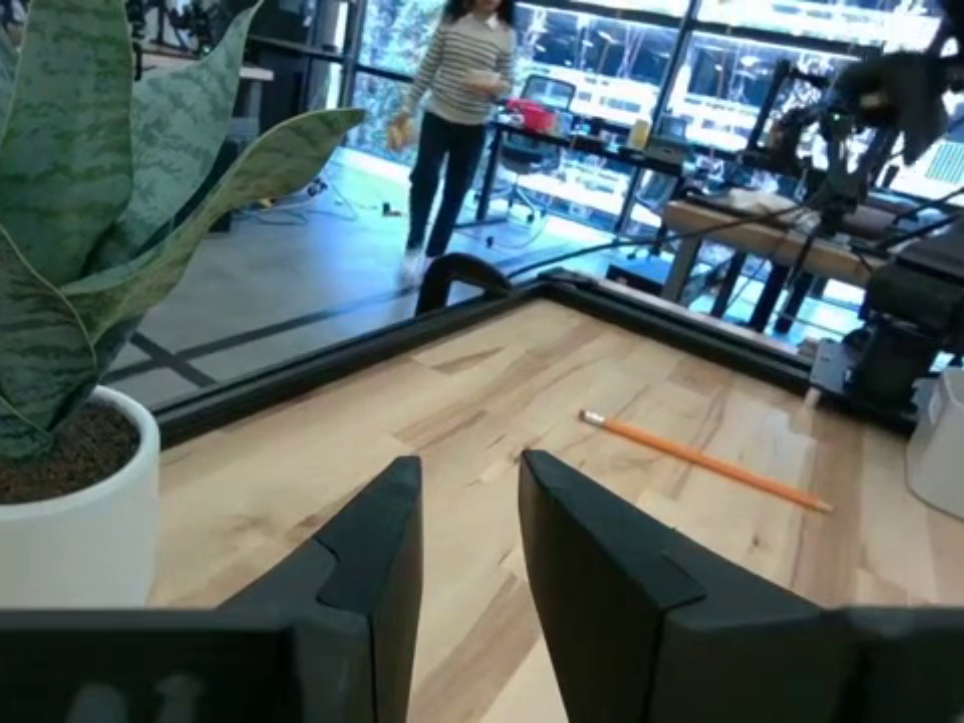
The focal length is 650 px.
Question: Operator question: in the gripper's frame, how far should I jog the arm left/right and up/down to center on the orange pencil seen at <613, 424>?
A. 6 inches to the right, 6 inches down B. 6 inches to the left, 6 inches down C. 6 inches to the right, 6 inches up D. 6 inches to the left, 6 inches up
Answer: A

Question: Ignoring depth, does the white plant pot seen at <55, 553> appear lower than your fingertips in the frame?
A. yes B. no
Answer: A

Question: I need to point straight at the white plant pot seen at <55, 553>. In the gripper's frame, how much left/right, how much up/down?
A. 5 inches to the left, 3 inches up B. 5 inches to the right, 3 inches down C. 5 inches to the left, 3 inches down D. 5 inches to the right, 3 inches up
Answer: C

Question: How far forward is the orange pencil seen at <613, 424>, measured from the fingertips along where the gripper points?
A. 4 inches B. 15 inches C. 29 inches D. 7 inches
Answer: B

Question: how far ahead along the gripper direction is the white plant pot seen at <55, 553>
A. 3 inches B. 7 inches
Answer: A

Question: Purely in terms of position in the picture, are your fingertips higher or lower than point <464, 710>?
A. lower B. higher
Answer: B

